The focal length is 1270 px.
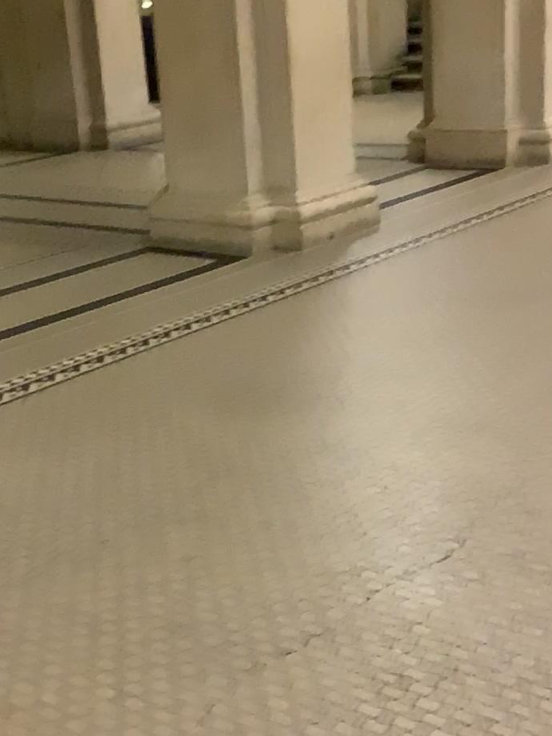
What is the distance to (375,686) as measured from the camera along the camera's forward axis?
2.49m

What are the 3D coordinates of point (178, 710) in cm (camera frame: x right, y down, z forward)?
(-19, 66, 246)

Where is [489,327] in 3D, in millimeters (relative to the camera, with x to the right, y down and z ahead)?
(799, -151, 4808)

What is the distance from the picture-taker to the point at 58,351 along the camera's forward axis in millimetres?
4910

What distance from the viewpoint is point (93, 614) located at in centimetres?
286

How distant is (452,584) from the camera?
2.88 metres

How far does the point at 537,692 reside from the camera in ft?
7.98

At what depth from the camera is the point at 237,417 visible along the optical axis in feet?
13.3

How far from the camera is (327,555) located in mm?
3074

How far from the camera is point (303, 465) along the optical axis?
363cm

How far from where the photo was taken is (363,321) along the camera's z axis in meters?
4.99
